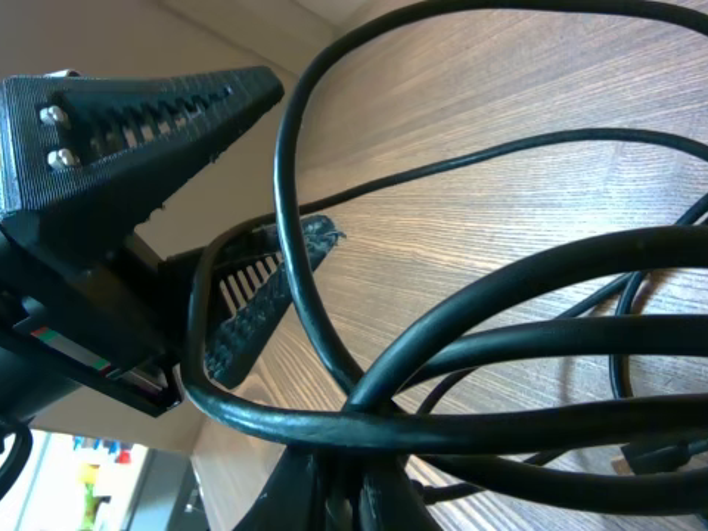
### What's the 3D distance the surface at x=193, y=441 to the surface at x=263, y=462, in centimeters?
31.8 centimeters

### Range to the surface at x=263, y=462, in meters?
0.544 meters

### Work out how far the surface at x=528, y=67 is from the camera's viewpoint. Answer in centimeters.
35.3 centimeters

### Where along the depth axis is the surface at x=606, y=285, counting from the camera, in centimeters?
24.7 centimeters

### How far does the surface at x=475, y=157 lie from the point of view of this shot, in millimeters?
367 millimeters

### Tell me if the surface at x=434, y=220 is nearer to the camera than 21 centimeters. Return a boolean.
false

